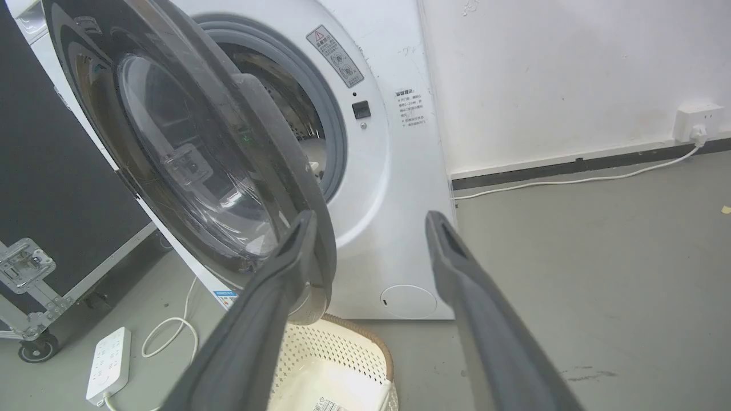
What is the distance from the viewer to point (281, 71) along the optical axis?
1.255ft

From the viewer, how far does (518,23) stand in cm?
70.9

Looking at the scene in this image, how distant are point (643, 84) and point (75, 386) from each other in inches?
71.87

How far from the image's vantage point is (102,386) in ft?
2.276

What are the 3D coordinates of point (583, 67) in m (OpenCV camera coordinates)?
(0.598, -0.367, 0.728)

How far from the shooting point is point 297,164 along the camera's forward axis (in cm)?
20.8

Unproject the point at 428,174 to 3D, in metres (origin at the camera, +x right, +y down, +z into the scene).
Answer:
(0.092, -0.041, 0.397)

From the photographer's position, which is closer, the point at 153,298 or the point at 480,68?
the point at 480,68

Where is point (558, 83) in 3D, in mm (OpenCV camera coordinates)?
(547, -335, 762)

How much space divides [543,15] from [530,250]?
0.599 meters

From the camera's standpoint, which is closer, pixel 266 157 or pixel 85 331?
pixel 266 157

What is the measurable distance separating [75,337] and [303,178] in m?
1.357

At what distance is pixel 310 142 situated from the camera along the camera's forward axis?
1.458ft

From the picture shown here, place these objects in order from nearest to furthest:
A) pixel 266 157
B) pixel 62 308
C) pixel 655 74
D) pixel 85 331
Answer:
pixel 266 157
pixel 655 74
pixel 62 308
pixel 85 331

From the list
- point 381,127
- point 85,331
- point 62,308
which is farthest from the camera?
point 85,331

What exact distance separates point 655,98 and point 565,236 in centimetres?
48.1

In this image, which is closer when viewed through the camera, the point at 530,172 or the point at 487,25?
the point at 487,25

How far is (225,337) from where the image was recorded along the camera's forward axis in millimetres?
62

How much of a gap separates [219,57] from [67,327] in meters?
1.493

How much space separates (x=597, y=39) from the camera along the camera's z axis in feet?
2.253

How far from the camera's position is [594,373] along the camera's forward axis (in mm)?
449

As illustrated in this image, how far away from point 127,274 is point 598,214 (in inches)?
71.64

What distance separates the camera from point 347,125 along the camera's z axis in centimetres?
40.1
